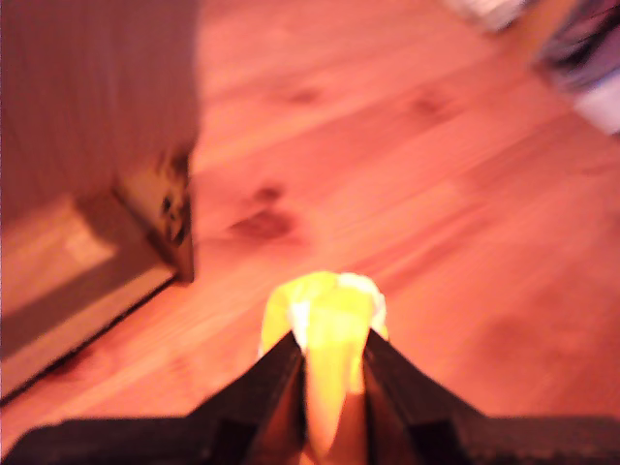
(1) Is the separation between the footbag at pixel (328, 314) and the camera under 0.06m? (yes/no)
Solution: No
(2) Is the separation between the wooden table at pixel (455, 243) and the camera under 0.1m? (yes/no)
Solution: No
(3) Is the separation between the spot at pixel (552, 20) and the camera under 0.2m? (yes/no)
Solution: No
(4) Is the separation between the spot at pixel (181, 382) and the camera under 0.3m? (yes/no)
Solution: Yes
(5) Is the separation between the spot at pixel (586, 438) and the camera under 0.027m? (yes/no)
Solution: No
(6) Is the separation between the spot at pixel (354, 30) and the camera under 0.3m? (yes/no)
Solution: No
